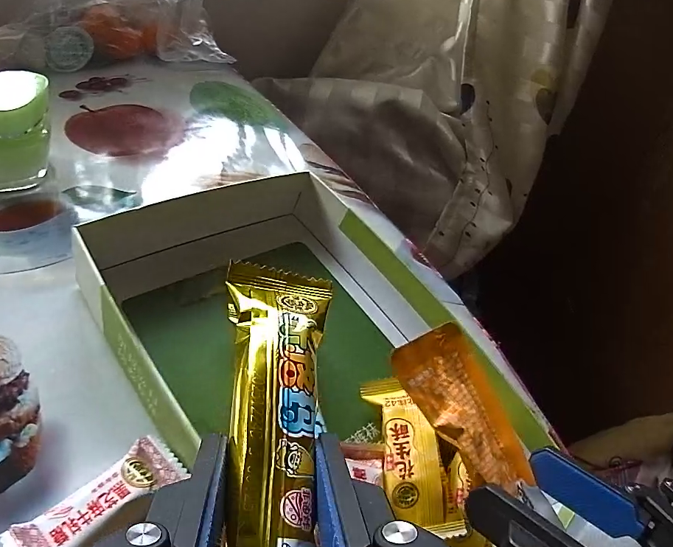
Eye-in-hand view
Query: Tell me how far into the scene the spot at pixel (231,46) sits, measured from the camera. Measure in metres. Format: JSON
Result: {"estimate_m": 0.579}
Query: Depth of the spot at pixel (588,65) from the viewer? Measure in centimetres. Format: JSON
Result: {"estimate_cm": 52.3}
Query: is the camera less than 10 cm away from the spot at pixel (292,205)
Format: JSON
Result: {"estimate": false}
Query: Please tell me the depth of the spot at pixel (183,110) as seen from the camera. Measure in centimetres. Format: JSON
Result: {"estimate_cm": 35.0}
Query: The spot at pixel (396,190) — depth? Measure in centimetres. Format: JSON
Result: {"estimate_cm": 60.7}
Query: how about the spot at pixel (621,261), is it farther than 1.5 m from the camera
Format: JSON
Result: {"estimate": false}
